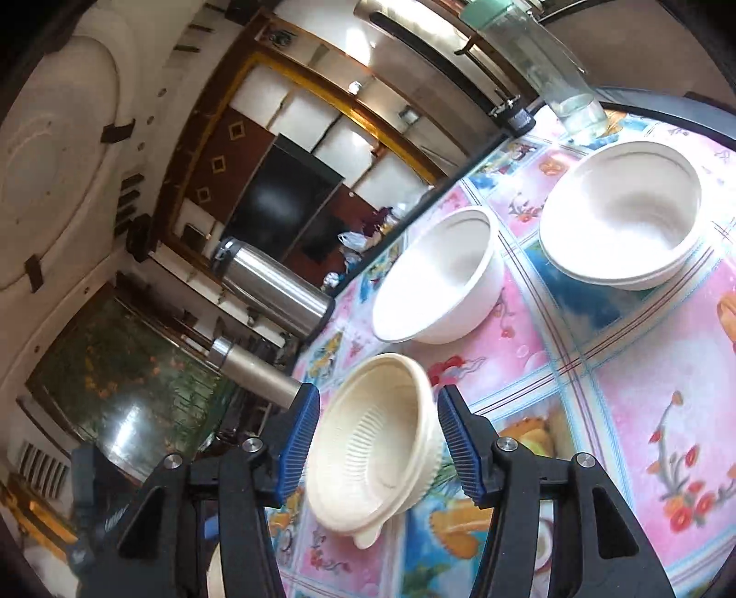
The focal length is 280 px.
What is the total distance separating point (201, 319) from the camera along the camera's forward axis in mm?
3301

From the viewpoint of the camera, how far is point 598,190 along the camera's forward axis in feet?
0.48

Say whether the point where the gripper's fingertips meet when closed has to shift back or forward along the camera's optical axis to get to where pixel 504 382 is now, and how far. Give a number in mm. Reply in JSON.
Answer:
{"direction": "forward", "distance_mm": 48}

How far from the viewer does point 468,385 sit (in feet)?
0.67

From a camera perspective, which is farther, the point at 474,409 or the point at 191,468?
the point at 474,409

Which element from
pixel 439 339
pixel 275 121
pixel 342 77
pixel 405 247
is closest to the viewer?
pixel 439 339

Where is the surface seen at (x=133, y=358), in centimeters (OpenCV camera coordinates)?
(-281.1, 49.3, 236.8)

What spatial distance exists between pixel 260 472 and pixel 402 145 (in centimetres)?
231.9

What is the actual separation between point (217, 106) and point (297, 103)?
28.64 inches

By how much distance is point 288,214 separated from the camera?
90.86 inches

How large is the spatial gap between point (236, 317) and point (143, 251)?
150.1 cm

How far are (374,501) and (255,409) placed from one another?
1.83 metres

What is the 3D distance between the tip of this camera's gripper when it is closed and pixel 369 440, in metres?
0.13

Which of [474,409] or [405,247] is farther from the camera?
[405,247]

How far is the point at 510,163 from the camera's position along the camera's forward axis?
1.154 ft

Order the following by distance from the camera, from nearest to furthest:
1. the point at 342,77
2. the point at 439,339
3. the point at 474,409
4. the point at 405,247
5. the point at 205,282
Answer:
the point at 474,409 → the point at 439,339 → the point at 405,247 → the point at 342,77 → the point at 205,282

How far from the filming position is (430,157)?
195.4 cm

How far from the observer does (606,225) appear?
0.507 feet

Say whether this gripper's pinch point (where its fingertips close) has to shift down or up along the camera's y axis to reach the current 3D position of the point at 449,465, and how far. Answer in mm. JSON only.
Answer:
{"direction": "down", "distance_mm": 66}

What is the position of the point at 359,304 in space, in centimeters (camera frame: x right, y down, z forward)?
(-2.8, -2.1, 51.6)

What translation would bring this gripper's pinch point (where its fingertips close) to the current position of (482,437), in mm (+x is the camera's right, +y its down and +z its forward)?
(33, 2, -50)

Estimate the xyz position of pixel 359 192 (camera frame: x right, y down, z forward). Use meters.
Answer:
(-0.142, -1.068, 2.294)

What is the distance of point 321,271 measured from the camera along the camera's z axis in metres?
2.80

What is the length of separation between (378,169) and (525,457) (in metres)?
2.43

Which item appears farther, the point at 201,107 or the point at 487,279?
the point at 201,107

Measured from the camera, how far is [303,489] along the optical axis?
29.6 centimetres

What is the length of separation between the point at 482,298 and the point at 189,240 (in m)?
3.36
